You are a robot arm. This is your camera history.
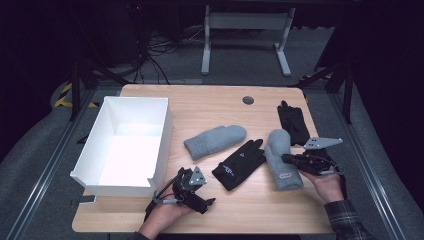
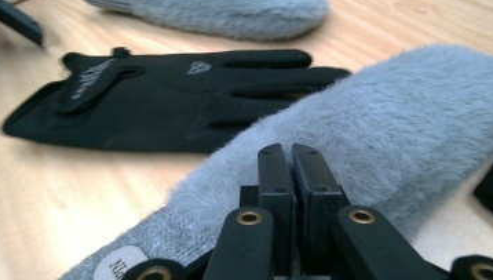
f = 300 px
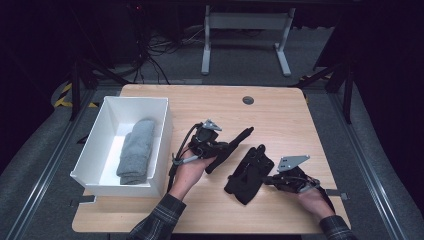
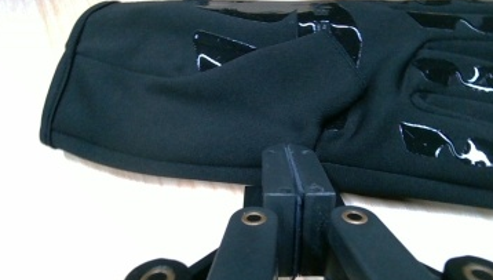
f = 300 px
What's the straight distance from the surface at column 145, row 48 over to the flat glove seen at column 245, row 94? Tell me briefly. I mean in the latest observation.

Around 2.2 in.

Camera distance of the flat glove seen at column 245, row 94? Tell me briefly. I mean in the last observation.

Close to 4.4 in.

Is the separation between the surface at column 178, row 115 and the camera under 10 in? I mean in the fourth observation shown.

Yes

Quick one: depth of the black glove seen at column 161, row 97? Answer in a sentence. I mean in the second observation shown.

It's 7.9 in away.

